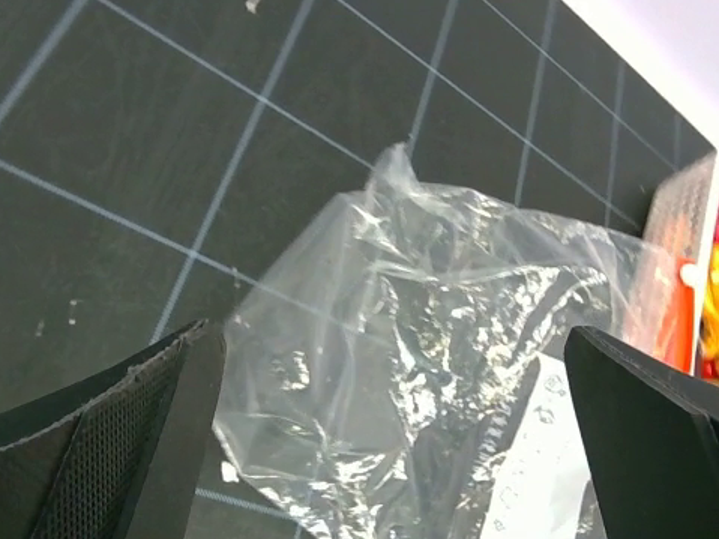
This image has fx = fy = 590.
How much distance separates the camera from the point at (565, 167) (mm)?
The depth is 502 millimeters.
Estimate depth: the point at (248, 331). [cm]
The depth is 31.7 centimeters.
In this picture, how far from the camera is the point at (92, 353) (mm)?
Looks like 276 millimeters.
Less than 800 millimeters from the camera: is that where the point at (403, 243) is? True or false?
True.
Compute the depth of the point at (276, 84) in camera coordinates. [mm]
Estimated at 364 millimeters.
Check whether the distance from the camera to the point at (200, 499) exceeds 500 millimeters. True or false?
False.
